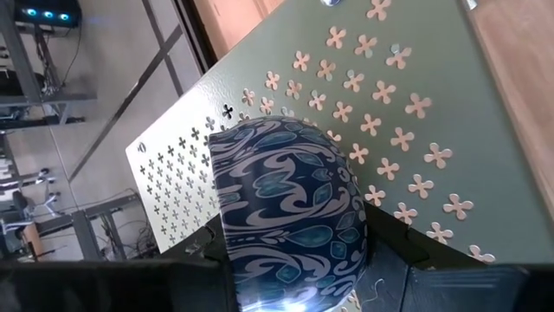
Q1. From the camera, how far is point (137,47)?
A1. 2.136 meters

Q2. Point (287,217) is how far from the camera?
A2. 0.073 meters

Q3. Guess how far point (525,112) is from the lens.
A3. 0.174 meters

Q4. Quick one: point (507,59) nearer the lens than point (106,109)? Return a boolean.
A4. true

Q5. What is the distance between point (80,35) and point (137,47), measured point to point?
A5. 1.158 meters

